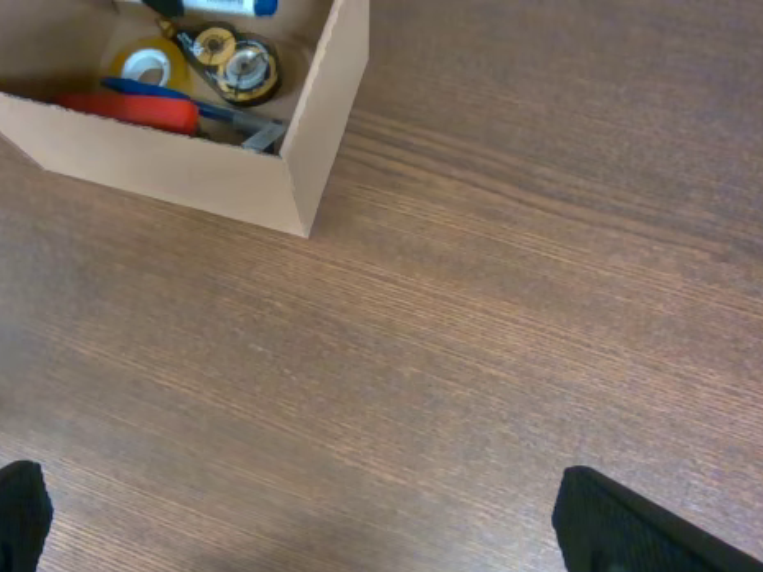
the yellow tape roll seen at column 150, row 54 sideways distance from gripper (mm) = left 107
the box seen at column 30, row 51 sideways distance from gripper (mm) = left 168
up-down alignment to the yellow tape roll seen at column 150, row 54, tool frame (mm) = up 69
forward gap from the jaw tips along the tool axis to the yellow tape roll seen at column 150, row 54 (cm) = 32.2
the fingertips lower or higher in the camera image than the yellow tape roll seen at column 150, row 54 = lower
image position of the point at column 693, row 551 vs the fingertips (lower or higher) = lower
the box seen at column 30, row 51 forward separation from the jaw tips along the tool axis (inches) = 11.0
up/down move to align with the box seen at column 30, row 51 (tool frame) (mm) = up 72
